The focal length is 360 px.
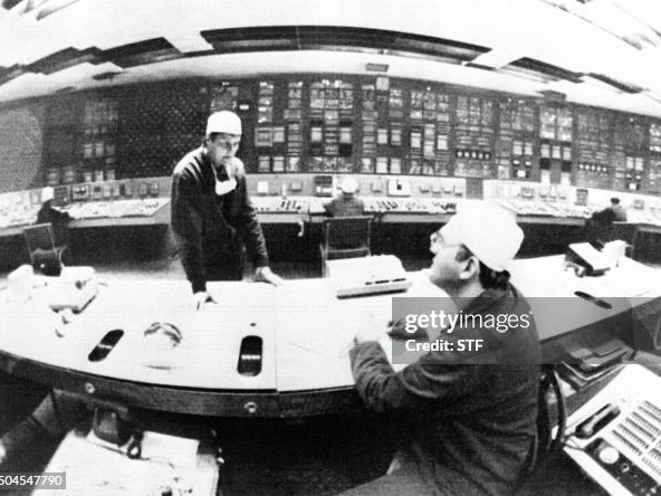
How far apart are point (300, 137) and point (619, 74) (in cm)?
230

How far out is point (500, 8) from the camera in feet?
4.93

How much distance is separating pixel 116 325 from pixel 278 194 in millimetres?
2606

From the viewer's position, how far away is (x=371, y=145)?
10.4 ft

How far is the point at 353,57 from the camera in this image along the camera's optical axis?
260 centimetres

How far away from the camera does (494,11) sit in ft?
4.91

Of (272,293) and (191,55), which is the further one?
(191,55)

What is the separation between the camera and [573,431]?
47.3 inches

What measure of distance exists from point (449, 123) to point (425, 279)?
5.16 feet

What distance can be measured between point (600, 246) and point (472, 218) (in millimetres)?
1638

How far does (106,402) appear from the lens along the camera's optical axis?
0.96m

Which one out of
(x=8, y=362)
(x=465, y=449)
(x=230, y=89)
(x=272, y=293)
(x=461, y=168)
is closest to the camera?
(x=465, y=449)

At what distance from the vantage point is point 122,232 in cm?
400

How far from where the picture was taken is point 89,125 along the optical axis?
3.32m

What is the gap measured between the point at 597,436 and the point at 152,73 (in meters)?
3.58

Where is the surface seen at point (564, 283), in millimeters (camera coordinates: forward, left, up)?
(1682, -1100, -165)

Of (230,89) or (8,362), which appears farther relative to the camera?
(230,89)

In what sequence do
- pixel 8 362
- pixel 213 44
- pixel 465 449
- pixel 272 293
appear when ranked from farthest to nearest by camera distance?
pixel 213 44
pixel 272 293
pixel 8 362
pixel 465 449

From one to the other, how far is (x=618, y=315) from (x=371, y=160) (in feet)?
7.21

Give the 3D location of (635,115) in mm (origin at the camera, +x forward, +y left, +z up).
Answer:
(2033, -1735, 752)

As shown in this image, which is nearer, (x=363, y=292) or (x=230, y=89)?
(x=363, y=292)

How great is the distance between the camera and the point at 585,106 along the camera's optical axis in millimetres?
2279

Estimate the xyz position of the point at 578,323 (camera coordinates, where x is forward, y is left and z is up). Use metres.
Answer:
(1.31, -0.91, -0.28)
